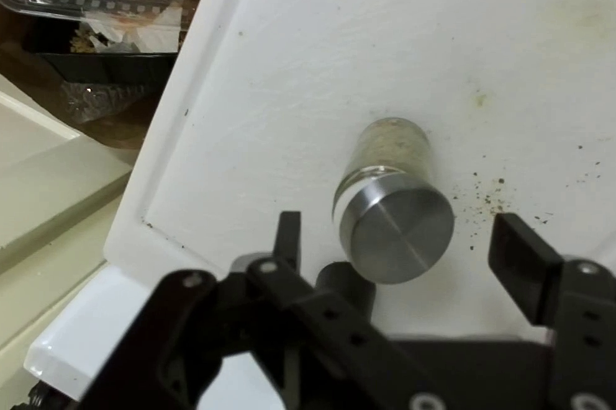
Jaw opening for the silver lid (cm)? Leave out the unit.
4.3

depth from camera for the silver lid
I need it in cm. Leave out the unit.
17.1

